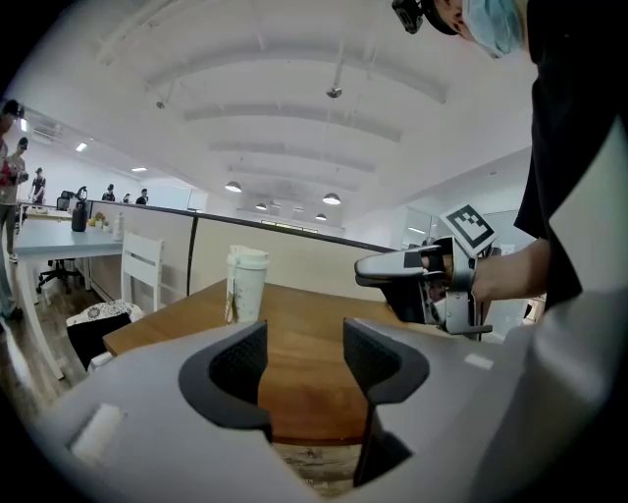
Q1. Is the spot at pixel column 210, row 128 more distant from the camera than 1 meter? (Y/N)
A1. Y

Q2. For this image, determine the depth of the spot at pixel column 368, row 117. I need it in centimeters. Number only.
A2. 239.3

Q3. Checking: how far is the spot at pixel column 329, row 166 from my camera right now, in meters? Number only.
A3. 4.260

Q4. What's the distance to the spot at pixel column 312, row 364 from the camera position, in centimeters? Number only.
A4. 24.5

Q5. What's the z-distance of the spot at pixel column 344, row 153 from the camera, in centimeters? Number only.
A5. 363.1

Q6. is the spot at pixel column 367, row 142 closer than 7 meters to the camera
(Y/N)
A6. Y

